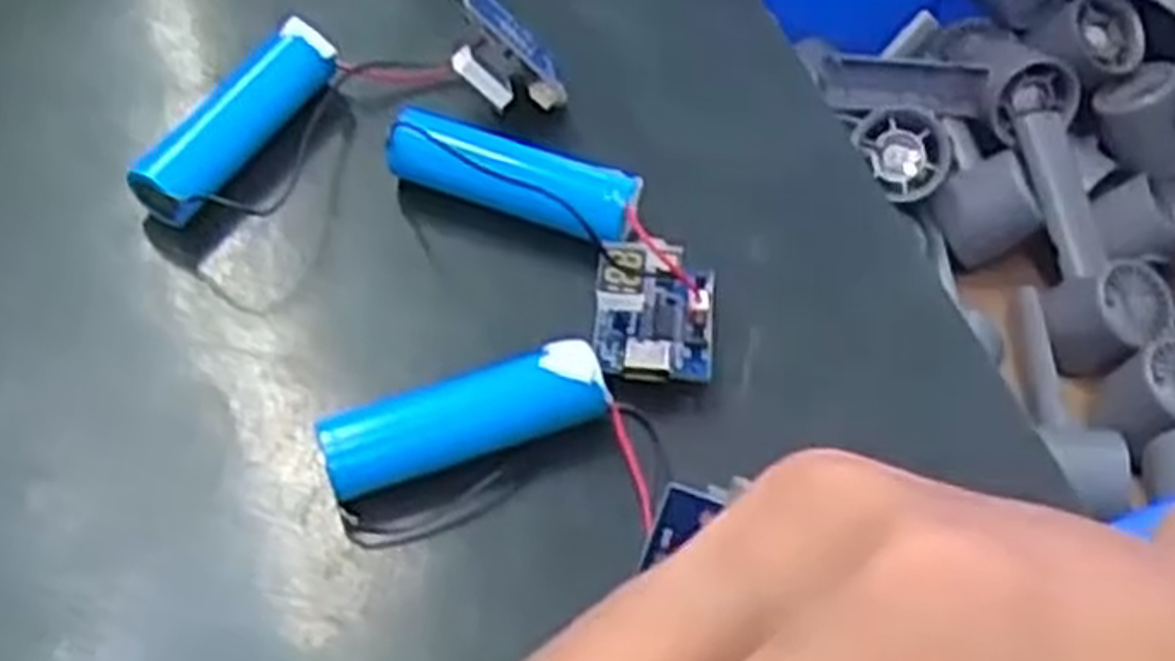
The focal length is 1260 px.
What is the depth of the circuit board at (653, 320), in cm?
23.7
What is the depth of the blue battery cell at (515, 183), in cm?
25.1
